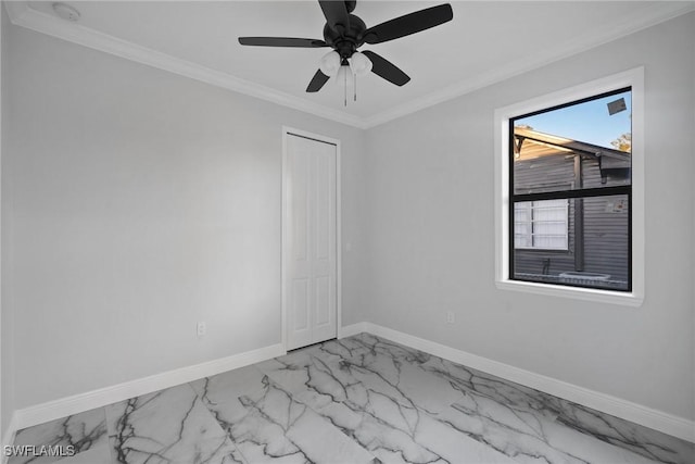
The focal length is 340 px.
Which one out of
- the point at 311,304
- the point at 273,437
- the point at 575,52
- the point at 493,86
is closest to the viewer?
the point at 273,437

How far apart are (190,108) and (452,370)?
3221 mm

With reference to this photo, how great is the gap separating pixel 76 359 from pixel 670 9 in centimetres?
445

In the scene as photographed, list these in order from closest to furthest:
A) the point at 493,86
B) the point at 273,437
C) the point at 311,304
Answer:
the point at 273,437 → the point at 493,86 → the point at 311,304

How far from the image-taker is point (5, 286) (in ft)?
6.64

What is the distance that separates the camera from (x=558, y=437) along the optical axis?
6.88ft

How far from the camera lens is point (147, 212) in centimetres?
267

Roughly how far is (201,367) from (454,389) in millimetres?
2103

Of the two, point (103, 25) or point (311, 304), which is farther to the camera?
point (311, 304)

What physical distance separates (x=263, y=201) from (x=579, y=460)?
2.98 m

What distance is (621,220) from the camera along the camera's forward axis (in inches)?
96.3

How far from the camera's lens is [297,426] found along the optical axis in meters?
2.22

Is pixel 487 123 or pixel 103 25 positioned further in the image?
pixel 487 123

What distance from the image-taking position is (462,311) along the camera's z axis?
325 cm

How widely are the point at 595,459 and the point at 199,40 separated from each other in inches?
144

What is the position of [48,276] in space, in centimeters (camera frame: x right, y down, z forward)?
(-198, 30, 228)

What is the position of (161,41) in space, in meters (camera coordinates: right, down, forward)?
(-1.36, -1.39, 2.51)

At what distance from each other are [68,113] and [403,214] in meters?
2.98

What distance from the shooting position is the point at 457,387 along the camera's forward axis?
275 centimetres

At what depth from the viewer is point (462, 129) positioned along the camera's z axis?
127 inches

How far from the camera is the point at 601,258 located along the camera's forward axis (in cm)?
258

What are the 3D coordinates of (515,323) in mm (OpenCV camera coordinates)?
(1406, 764, 2877)

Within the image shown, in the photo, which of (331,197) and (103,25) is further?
(331,197)
